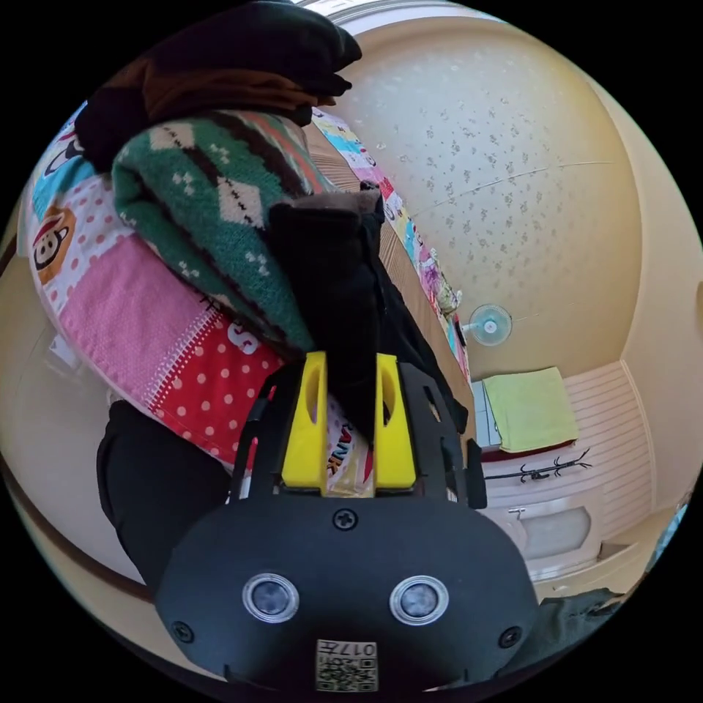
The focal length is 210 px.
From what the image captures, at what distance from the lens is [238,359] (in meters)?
0.155

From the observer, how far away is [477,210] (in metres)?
1.018

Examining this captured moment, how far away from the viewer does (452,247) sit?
4.176ft

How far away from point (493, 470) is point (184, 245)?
2.577 meters

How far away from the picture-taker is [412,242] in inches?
42.15

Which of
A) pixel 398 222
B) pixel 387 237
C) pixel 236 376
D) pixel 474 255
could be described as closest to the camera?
pixel 236 376

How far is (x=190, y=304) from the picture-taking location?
128mm

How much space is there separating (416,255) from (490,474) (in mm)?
2192

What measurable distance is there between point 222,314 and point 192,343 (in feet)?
0.121

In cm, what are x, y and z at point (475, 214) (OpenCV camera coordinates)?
(81.2, -97.6, 104.1)

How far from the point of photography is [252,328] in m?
0.168

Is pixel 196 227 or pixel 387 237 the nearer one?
pixel 196 227

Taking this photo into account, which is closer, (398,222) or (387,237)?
(387,237)

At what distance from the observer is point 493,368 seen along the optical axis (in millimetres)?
2002

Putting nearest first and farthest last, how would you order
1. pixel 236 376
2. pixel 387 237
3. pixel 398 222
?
pixel 236 376, pixel 387 237, pixel 398 222

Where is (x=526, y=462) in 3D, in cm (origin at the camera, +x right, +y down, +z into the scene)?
(177.2, 106.5, 153.2)

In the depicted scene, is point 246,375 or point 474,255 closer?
point 246,375

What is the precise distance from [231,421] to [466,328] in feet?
5.727

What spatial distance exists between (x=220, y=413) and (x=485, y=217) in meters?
1.671

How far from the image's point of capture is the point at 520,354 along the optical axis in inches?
69.65

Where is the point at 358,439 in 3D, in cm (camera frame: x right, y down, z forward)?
(0.4, 10.2, 25.0)

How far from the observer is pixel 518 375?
1.903 meters

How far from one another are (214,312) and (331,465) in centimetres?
19.5
